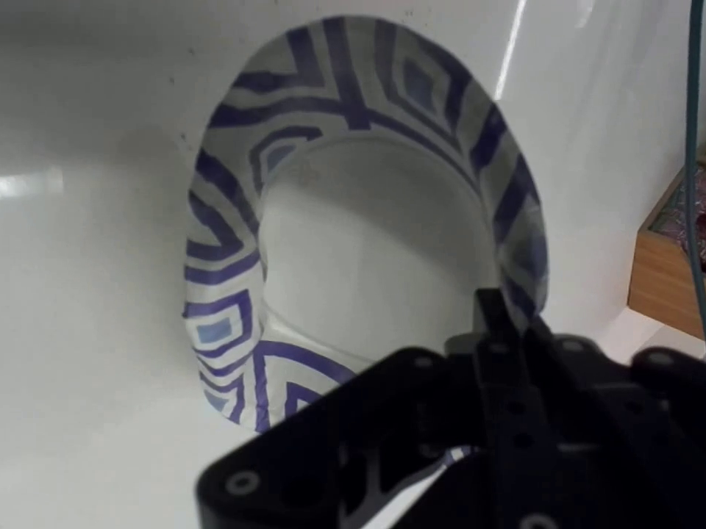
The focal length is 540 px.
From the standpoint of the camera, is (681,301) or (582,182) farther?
(681,301)

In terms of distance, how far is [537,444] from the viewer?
0.085 meters

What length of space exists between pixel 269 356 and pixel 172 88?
11.4 centimetres

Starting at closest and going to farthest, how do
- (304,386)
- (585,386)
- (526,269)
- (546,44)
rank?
(585,386) → (526,269) → (304,386) → (546,44)

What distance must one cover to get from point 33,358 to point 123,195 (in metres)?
0.060

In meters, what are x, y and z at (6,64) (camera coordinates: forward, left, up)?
(0.149, 0.089, 0.052)

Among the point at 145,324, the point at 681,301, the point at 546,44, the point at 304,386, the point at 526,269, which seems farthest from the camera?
the point at 681,301

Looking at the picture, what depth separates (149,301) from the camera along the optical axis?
0.205m

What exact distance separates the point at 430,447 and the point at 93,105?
13.6 cm

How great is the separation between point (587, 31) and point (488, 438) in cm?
35.8

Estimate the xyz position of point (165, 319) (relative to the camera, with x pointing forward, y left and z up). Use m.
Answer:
(0.213, 0.071, -0.021)

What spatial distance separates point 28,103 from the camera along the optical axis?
6.12 inches

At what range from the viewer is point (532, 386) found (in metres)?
0.101

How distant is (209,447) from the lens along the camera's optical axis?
25.8 cm

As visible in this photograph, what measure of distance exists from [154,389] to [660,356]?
0.185 metres

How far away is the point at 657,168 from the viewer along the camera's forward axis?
610mm

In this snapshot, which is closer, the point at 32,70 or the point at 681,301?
the point at 32,70

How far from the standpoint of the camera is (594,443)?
3.67 inches

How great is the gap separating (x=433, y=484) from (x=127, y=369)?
15.7cm

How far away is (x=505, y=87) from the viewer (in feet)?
1.035

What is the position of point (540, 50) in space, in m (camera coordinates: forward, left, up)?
(0.325, -0.116, 0.133)

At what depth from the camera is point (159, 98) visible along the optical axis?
0.179 meters
